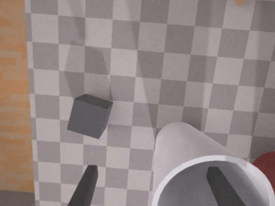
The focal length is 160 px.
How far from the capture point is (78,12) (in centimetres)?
14.9

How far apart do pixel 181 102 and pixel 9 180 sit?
146.6 centimetres

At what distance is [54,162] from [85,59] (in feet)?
0.391

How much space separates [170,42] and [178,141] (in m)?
0.093

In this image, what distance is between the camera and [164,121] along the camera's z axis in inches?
6.58

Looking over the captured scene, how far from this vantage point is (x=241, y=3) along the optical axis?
139 millimetres

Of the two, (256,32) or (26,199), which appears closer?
(256,32)

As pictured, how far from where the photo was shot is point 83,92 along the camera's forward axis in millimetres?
163

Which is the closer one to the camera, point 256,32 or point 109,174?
point 256,32

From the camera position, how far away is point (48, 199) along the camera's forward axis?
0.189 metres

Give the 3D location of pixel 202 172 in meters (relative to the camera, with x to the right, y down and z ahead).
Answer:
(0.059, 0.064, 0.146)

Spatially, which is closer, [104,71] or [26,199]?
[104,71]

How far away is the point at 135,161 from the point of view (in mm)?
177

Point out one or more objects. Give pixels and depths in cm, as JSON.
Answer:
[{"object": "cube", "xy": [89, 115], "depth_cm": 13.7}, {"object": "cup", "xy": [192, 180], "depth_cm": 14.6}]

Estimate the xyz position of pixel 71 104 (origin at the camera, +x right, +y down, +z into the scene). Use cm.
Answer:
(-6.8, 0.2, 16.6)

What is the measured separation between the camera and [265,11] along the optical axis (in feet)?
0.476

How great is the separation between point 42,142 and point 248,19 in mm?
239

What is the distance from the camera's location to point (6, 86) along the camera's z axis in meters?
1.002
